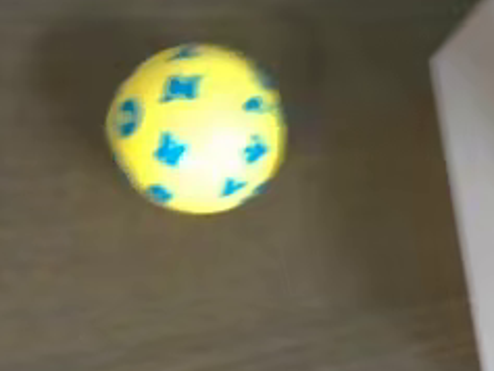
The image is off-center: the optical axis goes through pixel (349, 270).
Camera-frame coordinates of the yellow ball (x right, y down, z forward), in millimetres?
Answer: (-55, -51, 243)
